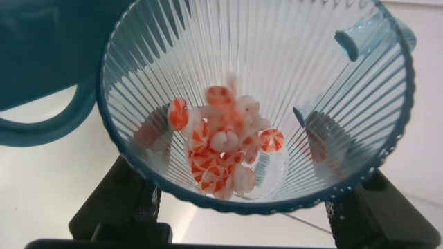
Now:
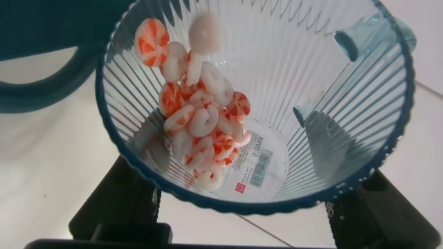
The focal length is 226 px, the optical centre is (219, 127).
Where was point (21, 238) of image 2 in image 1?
out of view
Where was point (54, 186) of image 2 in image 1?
hidden
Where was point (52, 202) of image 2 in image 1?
hidden
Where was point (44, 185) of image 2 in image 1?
hidden
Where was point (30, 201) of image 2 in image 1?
hidden
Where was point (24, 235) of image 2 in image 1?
out of view
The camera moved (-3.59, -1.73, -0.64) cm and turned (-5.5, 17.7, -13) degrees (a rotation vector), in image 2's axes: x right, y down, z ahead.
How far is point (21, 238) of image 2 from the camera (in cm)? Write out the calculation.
Match in image 1: out of view, so can't triangulate
Depth ≈ 28.0 cm
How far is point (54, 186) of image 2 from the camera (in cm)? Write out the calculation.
Match in image 1: hidden, so can't triangulate
Depth ≈ 28.4 cm
